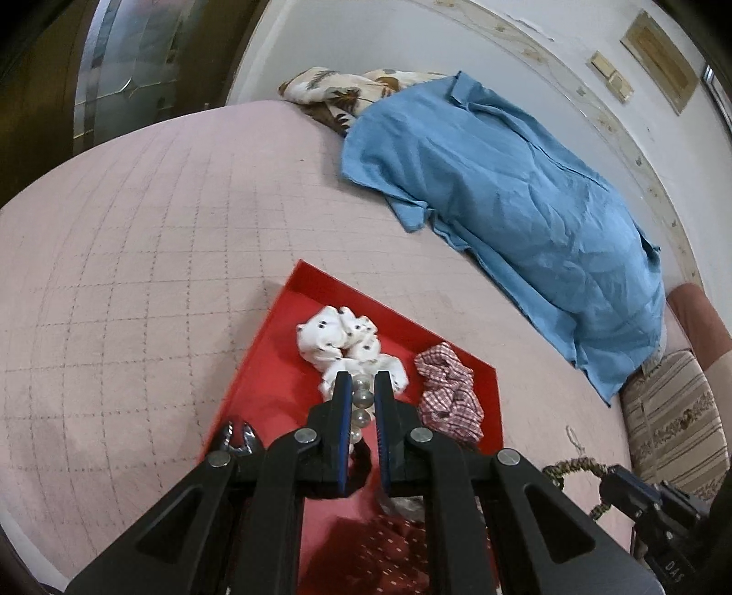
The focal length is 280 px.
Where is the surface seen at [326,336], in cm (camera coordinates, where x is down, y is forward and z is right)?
(2.1, 19.6, -2.6)

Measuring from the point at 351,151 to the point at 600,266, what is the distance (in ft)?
1.860

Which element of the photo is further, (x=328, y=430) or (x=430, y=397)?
(x=430, y=397)

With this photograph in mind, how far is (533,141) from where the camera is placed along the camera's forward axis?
55.2 cm

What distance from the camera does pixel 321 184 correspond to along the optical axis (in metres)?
0.395

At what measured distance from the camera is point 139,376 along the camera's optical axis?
137 millimetres

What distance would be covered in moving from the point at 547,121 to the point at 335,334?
2.840 feet

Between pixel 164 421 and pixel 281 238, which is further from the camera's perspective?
pixel 281 238

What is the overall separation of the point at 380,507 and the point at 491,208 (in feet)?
1.626

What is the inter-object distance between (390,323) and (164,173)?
12.81 inches

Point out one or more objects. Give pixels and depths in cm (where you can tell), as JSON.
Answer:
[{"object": "red tray", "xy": [275, 357], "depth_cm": 19.9}, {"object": "pearl bracelet", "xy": [363, 402]}, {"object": "striped cushion", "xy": [672, 421]}]

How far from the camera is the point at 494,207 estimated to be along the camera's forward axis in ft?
1.509

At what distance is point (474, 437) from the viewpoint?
213mm

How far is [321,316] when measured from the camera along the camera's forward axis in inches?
8.09

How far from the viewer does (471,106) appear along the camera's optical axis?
55.8cm

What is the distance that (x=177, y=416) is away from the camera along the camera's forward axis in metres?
0.138

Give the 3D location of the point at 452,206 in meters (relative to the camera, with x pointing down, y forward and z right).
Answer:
(-0.189, 0.485, 0.166)

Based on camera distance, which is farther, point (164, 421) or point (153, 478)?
point (164, 421)
